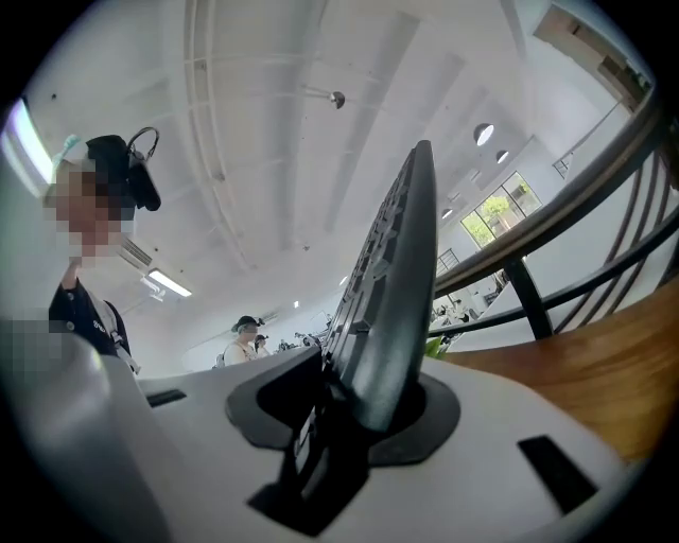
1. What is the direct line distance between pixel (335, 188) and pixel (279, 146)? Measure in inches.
around 64.5in
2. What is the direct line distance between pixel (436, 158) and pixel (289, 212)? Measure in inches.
around 161.8in
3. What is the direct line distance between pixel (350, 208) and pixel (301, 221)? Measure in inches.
around 55.9in
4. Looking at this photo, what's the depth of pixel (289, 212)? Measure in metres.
around 3.264m
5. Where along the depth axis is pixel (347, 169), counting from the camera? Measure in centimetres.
around 310.5cm
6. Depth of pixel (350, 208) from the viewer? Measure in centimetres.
around 426.2cm
